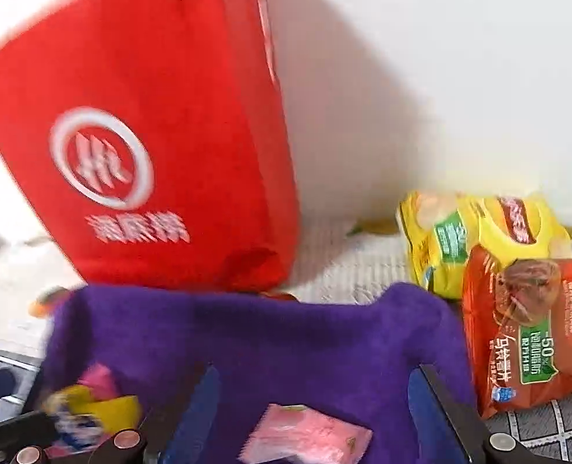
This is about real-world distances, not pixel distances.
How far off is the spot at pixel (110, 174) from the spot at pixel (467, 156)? Roughly 0.319 m.
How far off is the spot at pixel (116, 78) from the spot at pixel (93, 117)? Roughly 0.033 m.
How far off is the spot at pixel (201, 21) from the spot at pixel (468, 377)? Roughly 0.257 m.
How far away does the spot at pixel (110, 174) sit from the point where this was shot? Close to 0.231 m.
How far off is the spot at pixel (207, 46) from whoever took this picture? 0.170 m.
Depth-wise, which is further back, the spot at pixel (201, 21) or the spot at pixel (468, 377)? The spot at pixel (468, 377), by depth.
